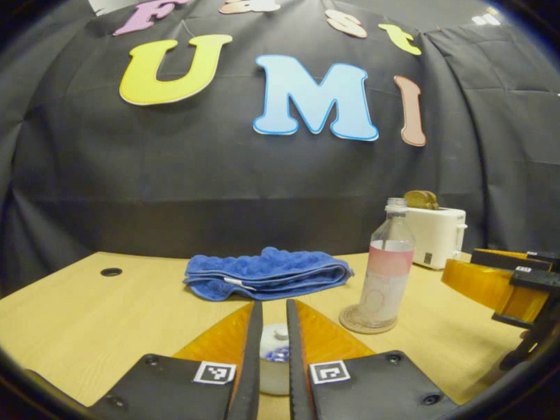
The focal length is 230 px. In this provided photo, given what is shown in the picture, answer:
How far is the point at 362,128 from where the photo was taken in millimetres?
600

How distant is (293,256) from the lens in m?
0.544

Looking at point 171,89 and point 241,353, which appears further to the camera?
point 171,89

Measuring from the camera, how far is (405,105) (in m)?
0.620

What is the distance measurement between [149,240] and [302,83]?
0.689m

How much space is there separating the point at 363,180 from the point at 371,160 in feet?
0.265

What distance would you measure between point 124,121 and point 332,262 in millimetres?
699

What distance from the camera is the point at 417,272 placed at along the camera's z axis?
459 millimetres

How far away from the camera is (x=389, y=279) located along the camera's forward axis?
242 millimetres

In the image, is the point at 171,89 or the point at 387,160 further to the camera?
the point at 387,160

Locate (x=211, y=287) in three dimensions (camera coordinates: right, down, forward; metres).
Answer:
(-0.131, 0.171, 0.390)

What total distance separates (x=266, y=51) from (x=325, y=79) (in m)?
0.221

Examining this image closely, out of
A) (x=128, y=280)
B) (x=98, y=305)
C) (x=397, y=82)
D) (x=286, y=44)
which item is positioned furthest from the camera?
(x=397, y=82)

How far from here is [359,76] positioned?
58.7cm

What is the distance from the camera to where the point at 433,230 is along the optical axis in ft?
1.480

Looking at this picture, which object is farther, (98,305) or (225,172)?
(225,172)

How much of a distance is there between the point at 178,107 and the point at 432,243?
791 mm

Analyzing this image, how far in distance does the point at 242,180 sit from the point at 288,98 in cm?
30.5

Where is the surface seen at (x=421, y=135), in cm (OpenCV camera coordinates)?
(51.0, -30.2, 63.7)

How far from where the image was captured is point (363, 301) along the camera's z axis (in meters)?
0.270

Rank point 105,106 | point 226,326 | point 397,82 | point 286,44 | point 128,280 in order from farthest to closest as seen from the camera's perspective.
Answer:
point 397,82 > point 286,44 > point 105,106 > point 128,280 > point 226,326

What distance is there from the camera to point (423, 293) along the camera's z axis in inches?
13.65

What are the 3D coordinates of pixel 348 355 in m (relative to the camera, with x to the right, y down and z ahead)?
(0.029, 0.069, 0.071)
